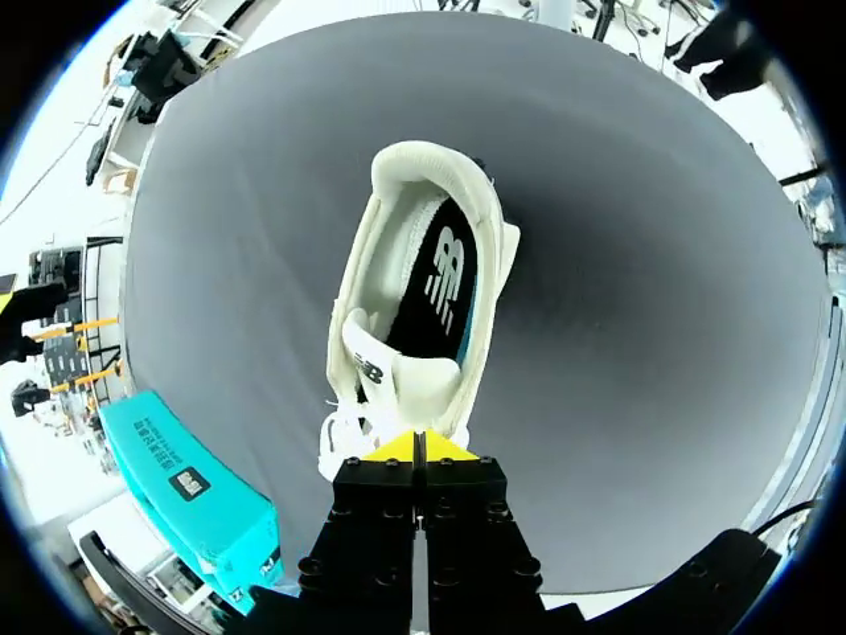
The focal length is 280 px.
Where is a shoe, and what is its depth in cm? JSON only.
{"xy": [432, 252], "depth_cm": 16.6}
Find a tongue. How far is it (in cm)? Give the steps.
Pixel: (410, 389)
Edges: (351, 358), (444, 409)
Span in the image = √((444 - 351)² + (409 - 358)²) = 106 px
Physical span ≈ 4.7 cm
Distance from the camera = focal length · physical span / span in the image = 280 · 4.7 / 106 = 12.4 cm
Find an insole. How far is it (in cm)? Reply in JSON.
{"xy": [430, 324], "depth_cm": 17.3}
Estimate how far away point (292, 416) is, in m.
0.266
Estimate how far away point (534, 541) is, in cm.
22.2
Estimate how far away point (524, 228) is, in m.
0.190
